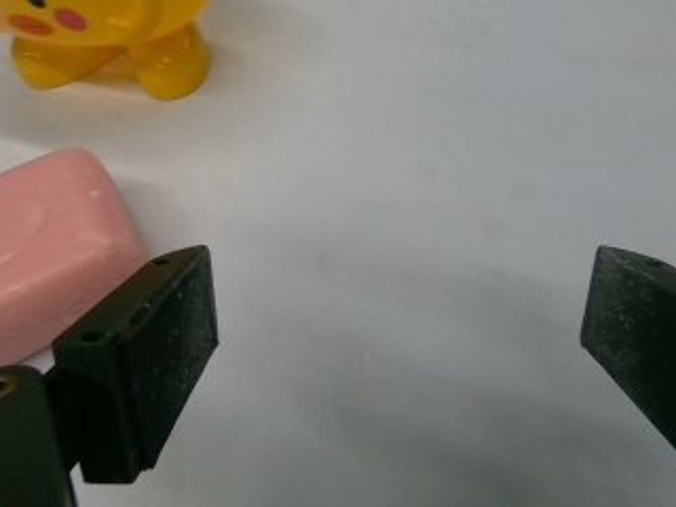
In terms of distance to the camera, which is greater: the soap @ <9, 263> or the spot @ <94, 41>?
The spot @ <94, 41>.
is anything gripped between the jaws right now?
No, the jaws are open with nothing between them.
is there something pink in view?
Yes, there's a pink soap-like block at the left edge.
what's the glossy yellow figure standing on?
It's standing on a pale, whitish-grey surface.
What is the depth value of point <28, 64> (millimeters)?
About 206mm.
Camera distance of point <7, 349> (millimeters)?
About 128mm.
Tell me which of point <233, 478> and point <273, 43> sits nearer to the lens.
Point <233, 478>.
